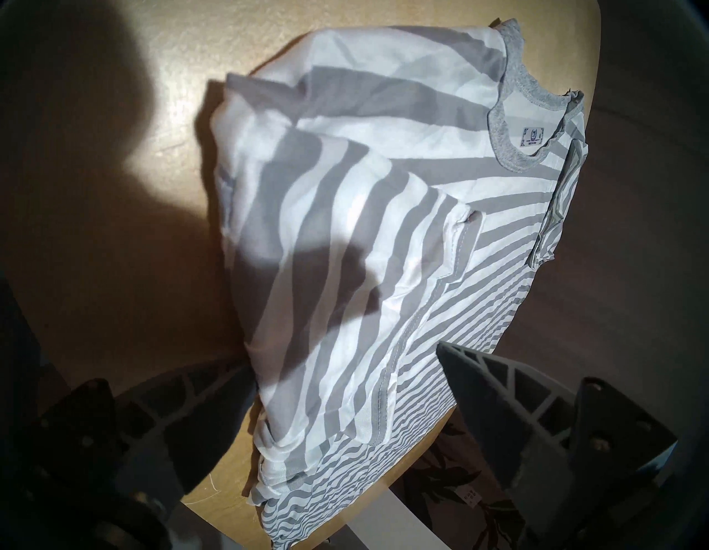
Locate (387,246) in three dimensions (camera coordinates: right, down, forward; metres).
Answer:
(0.018, -0.013, 0.129)

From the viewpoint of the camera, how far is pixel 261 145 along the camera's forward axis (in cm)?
5.2

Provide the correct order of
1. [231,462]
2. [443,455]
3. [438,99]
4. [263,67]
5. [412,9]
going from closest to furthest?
[263,67] < [412,9] < [438,99] < [231,462] < [443,455]

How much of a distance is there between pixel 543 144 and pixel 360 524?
47.35 inches

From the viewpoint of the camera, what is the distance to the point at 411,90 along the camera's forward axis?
3.57 inches

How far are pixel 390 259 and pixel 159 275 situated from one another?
0.099 metres

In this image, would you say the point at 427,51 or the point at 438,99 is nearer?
the point at 427,51

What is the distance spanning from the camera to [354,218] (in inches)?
4.18

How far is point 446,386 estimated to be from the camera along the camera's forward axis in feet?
1.422

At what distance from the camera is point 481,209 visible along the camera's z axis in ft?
0.625

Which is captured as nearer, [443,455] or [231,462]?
[231,462]

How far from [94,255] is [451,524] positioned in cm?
164.3

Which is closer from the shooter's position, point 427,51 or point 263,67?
point 263,67

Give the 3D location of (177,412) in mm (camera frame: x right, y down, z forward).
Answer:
(-44, 36, 62)

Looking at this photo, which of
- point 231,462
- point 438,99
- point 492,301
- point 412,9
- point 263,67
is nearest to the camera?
point 263,67

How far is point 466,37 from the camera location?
0.090 metres

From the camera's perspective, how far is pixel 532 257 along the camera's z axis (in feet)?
1.252

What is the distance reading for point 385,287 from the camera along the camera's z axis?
0.143 meters

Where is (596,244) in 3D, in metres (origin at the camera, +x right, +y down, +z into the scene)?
(0.811, -0.097, 0.768)

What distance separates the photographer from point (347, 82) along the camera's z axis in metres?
0.073

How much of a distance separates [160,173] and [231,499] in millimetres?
216

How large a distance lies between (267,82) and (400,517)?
1226mm

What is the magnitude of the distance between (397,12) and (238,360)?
13.7 centimetres
